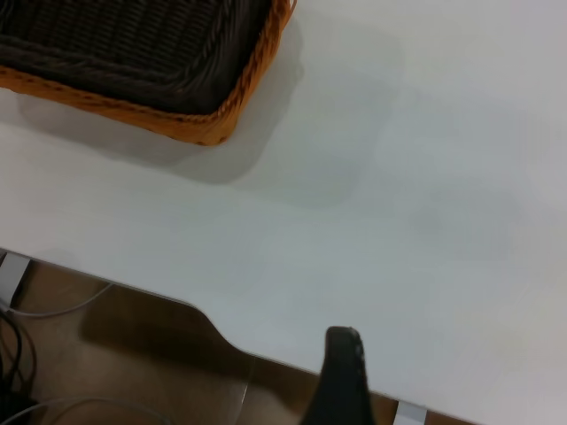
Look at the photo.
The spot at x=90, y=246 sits 0.47 metres from the camera.
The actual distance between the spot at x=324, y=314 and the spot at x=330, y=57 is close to 0.25 metres.
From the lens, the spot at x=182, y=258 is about 0.46 metres away.
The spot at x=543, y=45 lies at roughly 0.51 metres from the camera.
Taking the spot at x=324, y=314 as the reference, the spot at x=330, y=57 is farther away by 0.08 metres.
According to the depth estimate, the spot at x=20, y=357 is 1.18 metres from the camera.
